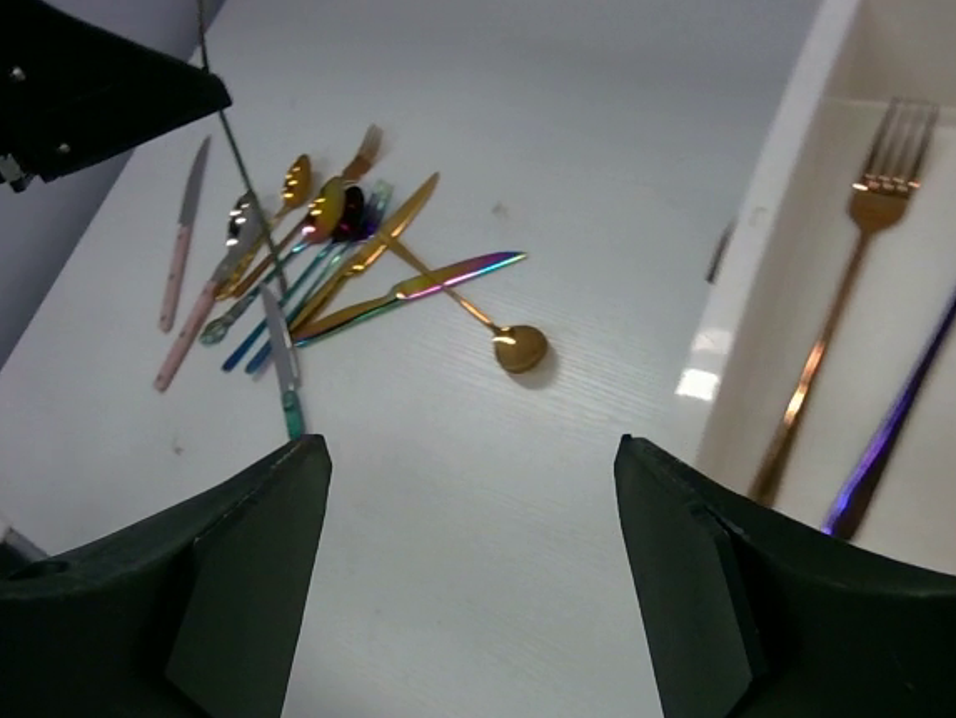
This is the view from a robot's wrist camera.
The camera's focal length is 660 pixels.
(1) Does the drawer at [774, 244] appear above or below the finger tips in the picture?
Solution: In the picture, the drawer at [774, 244] is above the finger tips.
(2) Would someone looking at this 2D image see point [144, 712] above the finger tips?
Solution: No.
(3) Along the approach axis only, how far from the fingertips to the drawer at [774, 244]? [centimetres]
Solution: Estimated 12cm.
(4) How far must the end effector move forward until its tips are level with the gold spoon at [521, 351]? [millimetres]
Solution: About 242mm.
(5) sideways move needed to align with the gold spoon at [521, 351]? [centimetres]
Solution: From here, 4cm right.
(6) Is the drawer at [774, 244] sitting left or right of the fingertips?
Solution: Right, as far as I can tell.
